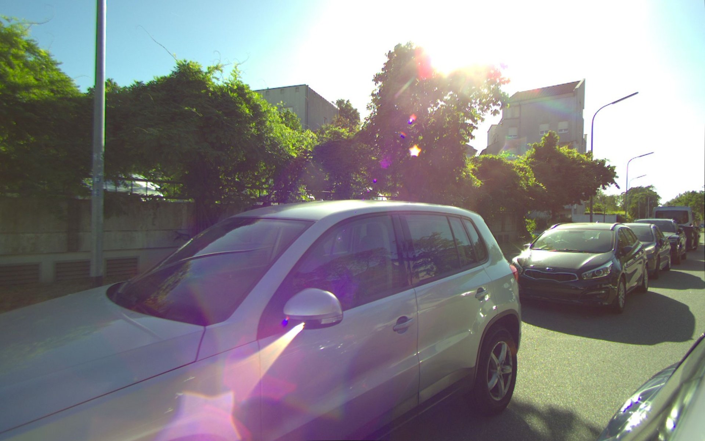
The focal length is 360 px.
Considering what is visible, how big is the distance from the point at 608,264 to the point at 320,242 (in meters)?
5.33

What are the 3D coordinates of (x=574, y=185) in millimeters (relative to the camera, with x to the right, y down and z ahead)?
(12700, -1674, 20466)

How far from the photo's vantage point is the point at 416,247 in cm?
331

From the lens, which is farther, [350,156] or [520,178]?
[520,178]

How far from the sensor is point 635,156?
4160cm

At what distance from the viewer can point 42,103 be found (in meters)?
6.29

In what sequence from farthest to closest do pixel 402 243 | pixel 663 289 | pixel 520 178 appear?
pixel 520 178, pixel 663 289, pixel 402 243

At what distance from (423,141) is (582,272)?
7.64 metres

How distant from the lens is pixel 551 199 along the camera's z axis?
2075cm

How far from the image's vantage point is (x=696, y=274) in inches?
403

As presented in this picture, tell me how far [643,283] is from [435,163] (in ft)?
20.7

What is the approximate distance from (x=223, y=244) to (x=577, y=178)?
2312cm

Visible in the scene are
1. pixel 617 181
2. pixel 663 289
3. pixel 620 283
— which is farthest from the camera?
pixel 617 181

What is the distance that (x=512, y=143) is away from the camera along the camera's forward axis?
160ft

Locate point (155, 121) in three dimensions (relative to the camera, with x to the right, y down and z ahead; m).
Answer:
(-3.65, -1.73, 6.90)

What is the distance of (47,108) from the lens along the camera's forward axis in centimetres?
621

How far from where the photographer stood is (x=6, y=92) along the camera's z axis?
18.4 feet

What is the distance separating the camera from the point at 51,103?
20.4 feet

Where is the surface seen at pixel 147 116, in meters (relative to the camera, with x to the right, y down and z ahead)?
(-3.88, -1.85, 7.04)

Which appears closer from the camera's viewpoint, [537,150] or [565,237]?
[565,237]

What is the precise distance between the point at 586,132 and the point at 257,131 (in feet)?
177

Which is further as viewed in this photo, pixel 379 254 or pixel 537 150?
pixel 537 150

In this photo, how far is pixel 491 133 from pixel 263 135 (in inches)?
2419
